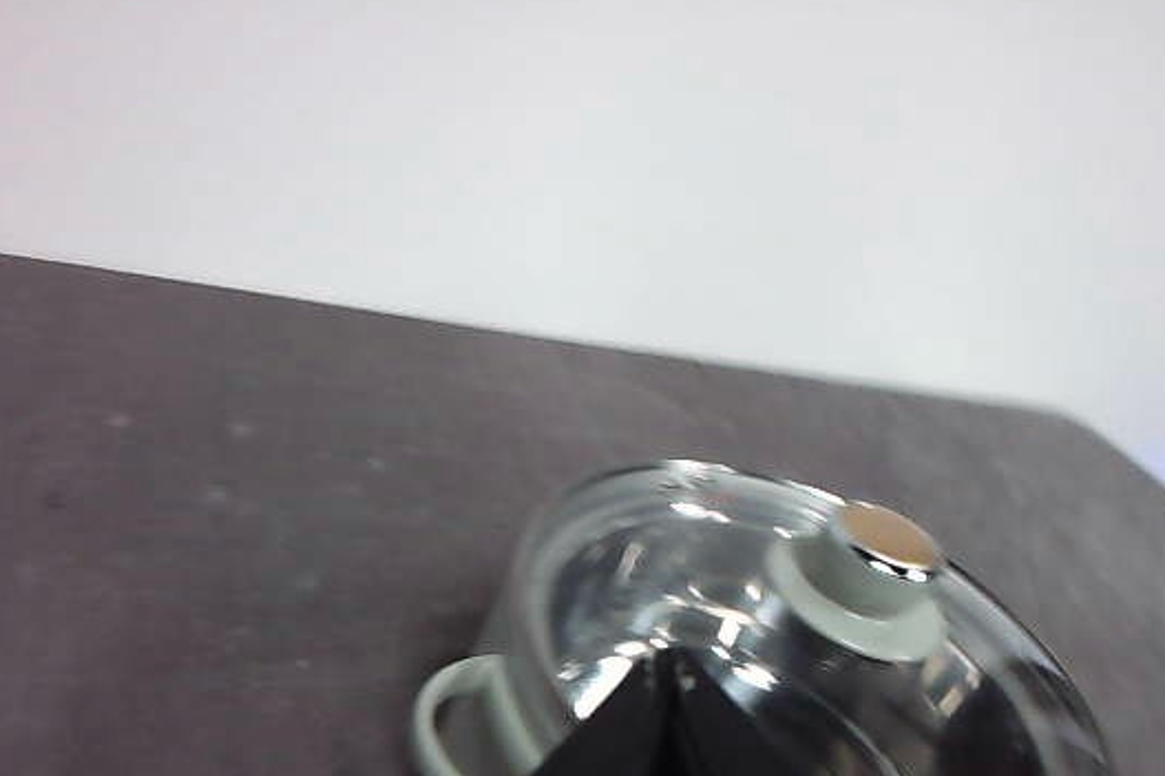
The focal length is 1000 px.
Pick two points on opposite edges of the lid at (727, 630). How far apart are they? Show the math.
Physical span ≈ 24.0 cm
Opposite edges: (515, 564), (1103, 748)
Apparent span = sqrt((1103 - 515)^2 + (748 - 564)^2) = 616 px
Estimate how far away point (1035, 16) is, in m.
0.871
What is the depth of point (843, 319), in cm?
101.0
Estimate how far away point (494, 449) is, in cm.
68.6
